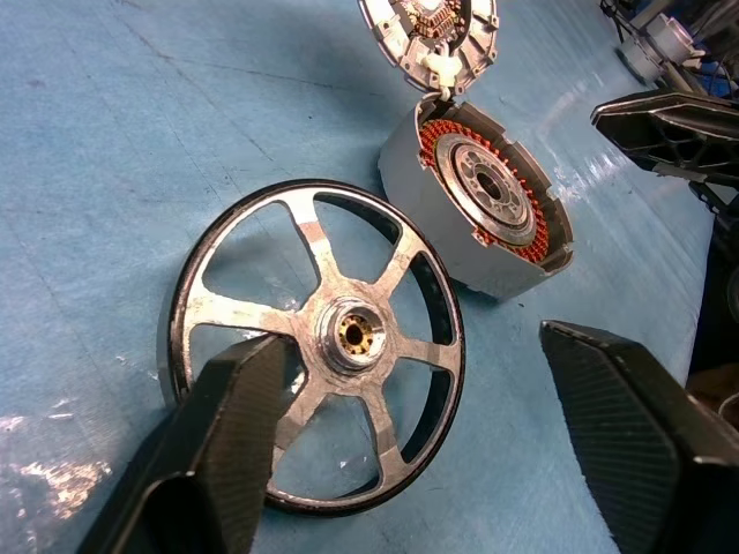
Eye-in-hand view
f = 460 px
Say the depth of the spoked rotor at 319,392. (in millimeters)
Approximately 108 millimeters.

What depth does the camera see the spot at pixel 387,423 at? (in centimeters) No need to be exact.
It's about 13 centimeters away.

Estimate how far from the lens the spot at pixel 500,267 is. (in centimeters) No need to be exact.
About 18 centimeters.

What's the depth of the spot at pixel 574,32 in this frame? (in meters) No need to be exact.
Somewhere near 0.58 meters.

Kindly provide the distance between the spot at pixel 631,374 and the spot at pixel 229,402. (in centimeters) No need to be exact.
roughly 6 centimeters

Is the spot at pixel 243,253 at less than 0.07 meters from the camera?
Nope

